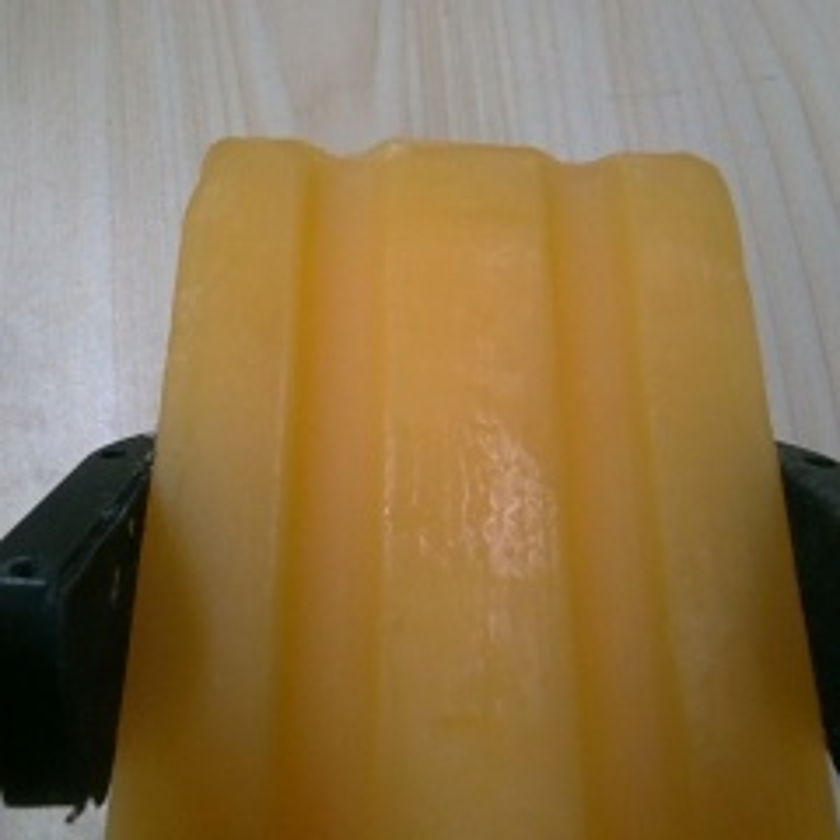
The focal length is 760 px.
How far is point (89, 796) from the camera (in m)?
0.070
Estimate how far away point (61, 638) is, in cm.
6.3
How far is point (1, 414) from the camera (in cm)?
18.2
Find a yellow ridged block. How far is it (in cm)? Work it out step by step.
Location: (467, 638)
Opposite edges: (155, 490), (778, 490)
Apparent size = 778 - 155 = 623 px
True size ~ 6.4 cm
Distance from the camera = focal length * true size / apparent size = 760 * 6.4 / 623 = 7.8 cm
